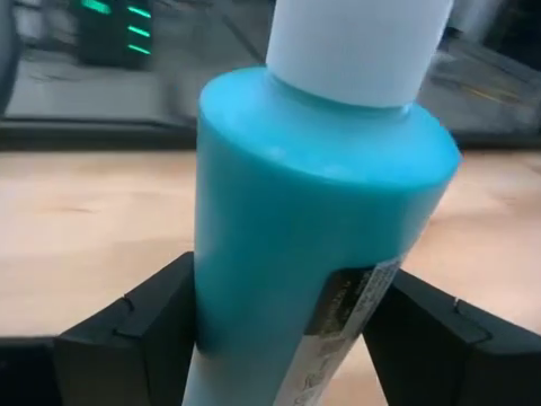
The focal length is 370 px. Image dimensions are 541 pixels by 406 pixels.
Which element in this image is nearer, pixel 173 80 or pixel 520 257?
pixel 520 257

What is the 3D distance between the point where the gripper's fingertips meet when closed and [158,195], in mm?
160

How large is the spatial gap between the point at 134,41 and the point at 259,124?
273.5 centimetres

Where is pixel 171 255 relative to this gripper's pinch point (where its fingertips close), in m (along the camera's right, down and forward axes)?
(-0.061, 0.010, 0.097)

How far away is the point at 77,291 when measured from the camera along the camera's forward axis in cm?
17.5

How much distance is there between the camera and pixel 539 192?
1.277 feet

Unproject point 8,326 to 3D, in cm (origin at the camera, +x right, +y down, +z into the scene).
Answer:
(-11.6, 5.4, 15.3)

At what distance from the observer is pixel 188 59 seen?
2.899m

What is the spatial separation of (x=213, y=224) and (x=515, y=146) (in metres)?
0.502

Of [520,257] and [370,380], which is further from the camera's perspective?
[520,257]

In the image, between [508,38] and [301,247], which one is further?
[508,38]

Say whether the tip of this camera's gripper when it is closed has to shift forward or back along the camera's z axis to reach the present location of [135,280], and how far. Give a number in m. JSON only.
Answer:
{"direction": "forward", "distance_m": 0.079}

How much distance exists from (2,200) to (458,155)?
23.9cm

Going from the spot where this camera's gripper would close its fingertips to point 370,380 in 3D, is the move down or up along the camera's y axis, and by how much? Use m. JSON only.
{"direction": "down", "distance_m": 0.065}

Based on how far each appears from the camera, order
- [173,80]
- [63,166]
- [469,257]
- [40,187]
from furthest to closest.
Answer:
[173,80] → [469,257] → [63,166] → [40,187]

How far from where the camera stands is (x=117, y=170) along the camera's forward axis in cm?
25.5

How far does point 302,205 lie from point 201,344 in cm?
5.4

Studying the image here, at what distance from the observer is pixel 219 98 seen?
0.062 m

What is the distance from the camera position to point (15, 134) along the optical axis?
24.0cm

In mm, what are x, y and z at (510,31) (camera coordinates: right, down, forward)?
(2823, -2031, 4437)

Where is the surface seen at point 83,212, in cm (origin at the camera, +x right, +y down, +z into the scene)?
(-11.4, 0.6, 21.7)

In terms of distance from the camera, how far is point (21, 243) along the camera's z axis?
0.619 ft

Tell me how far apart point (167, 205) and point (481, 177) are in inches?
12.64

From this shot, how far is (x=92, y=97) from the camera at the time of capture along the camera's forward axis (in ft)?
6.797

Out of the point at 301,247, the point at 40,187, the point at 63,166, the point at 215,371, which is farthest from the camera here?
the point at 63,166

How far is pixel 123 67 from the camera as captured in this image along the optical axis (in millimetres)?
2479
